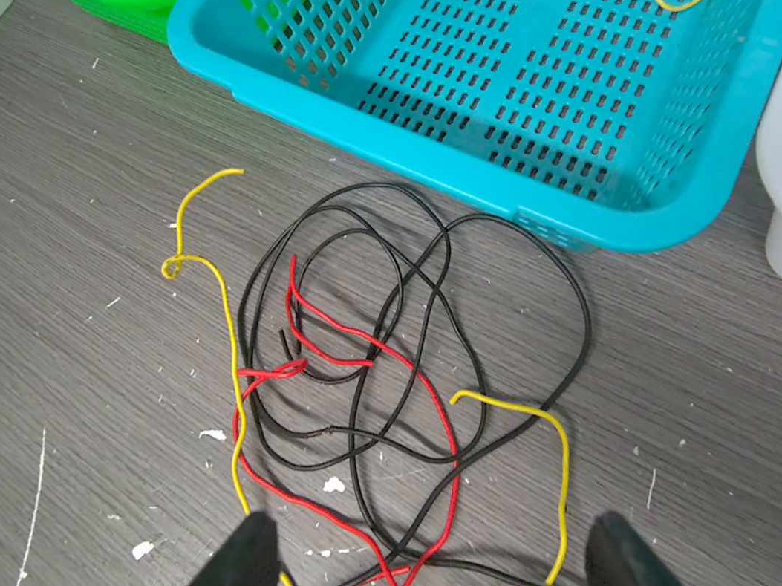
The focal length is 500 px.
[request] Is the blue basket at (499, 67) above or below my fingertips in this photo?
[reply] In the photo, the blue basket at (499, 67) is above the fingertips.
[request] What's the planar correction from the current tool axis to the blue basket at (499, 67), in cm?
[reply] Move 3.5 cm right and 4.2 cm up.
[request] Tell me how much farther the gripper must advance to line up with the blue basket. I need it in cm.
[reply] About 27.3 cm along the axis.
